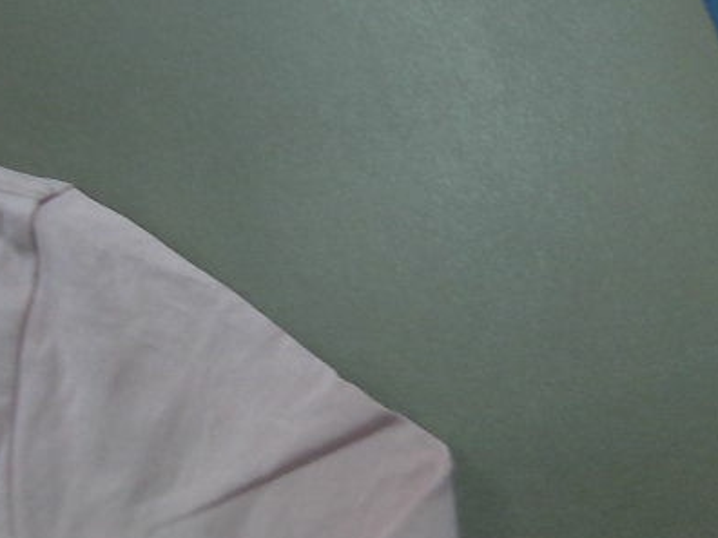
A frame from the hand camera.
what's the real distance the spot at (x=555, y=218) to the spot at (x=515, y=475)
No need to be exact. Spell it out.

Seven centimetres

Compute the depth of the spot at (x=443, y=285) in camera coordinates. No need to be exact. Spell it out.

Twenty-two centimetres

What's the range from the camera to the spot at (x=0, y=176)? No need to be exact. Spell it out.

Twenty-three centimetres

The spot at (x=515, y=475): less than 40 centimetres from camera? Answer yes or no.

Yes

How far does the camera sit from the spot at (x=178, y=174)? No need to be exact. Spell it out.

Twenty-three centimetres

